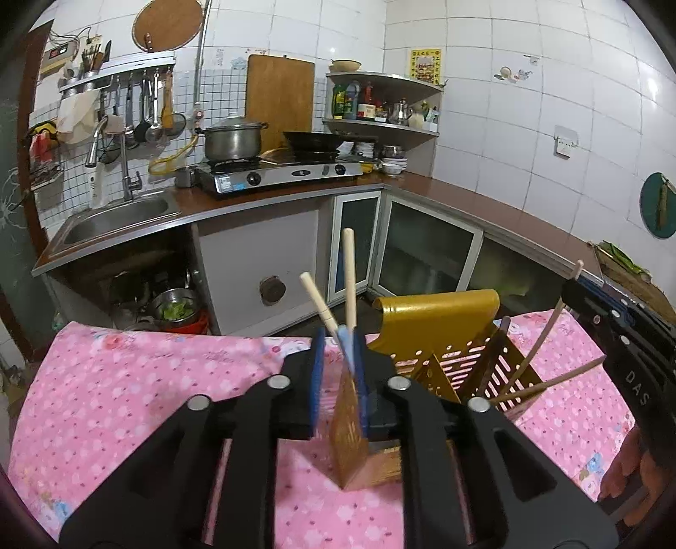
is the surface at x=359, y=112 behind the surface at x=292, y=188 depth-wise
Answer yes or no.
yes

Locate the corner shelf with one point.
x=379, y=124

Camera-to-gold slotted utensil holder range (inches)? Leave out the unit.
8.2

